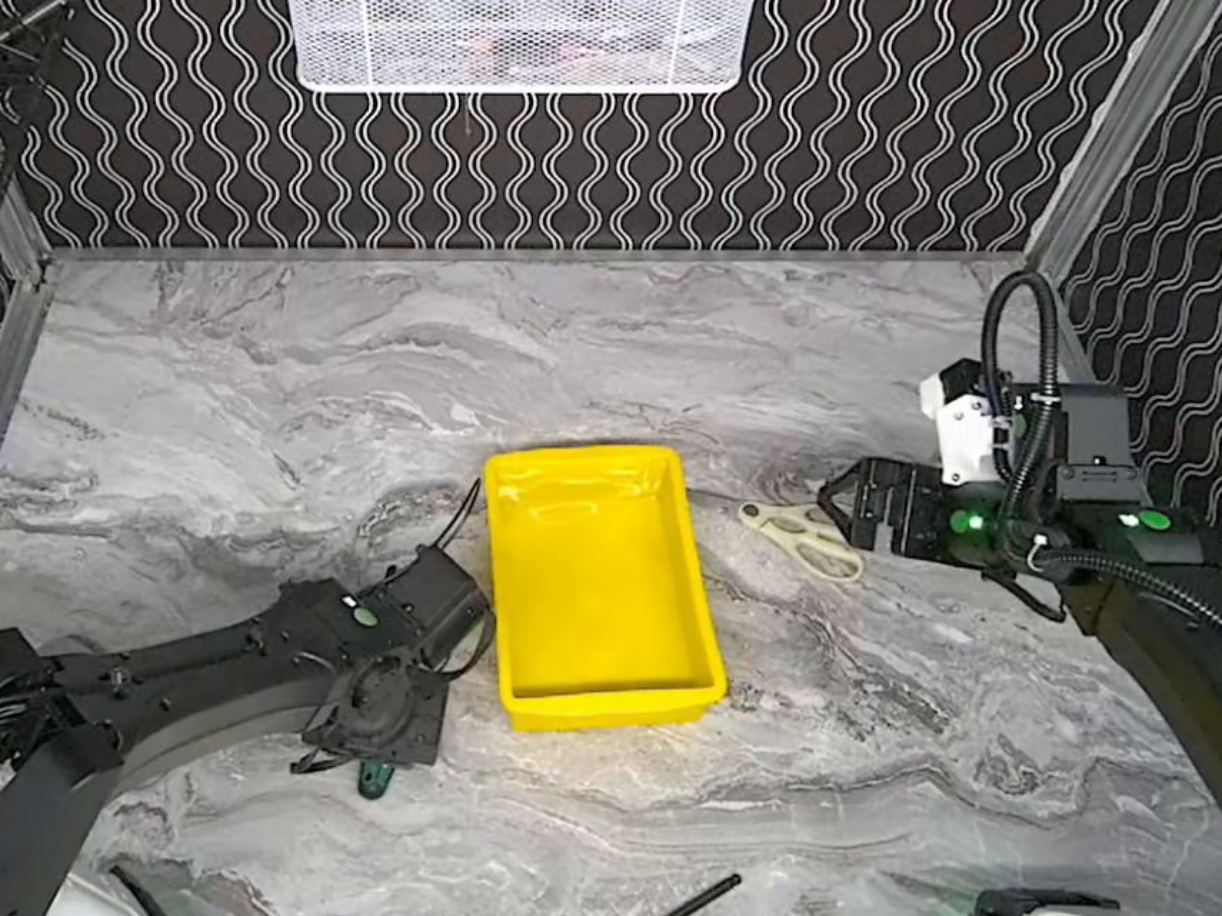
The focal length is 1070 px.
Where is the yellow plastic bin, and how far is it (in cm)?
(603, 605), 94.0 cm
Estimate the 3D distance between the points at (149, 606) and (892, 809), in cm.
65.3
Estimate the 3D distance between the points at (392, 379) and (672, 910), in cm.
56.4
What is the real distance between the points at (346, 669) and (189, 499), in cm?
47.3
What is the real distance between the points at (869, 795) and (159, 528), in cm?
66.5
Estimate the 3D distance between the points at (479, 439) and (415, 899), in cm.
42.9
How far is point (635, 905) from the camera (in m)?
0.804
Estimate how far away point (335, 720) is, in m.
0.634
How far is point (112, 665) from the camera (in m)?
0.505
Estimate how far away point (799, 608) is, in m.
0.958
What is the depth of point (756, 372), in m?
1.133
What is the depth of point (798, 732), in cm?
88.7
